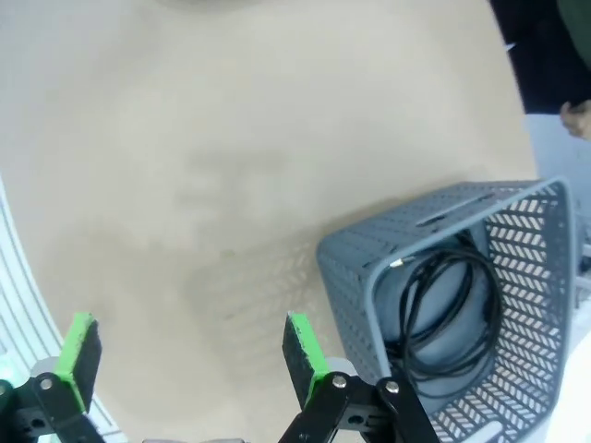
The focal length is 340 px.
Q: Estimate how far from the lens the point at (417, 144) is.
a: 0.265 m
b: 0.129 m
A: a: 0.265 m
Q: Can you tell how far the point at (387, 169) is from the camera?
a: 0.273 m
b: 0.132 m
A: a: 0.273 m
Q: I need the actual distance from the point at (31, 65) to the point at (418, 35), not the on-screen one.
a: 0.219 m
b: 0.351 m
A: b: 0.351 m
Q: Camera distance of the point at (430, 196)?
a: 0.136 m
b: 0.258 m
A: b: 0.258 m
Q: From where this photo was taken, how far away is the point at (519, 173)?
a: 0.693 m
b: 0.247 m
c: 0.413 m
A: b: 0.247 m
